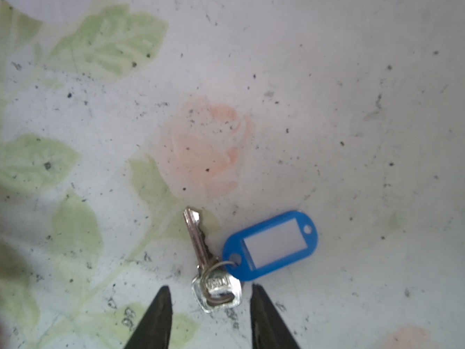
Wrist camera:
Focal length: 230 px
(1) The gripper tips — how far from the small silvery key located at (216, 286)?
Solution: Roughly 29 mm.
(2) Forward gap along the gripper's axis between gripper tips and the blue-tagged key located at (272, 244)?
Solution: About 29 mm, forward only.
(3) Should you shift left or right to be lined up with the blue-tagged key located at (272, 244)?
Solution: It's right for the blue-tagged key located at (272, 244).
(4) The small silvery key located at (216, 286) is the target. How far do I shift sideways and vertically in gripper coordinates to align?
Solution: You'd move 4 mm right and 20 mm down.
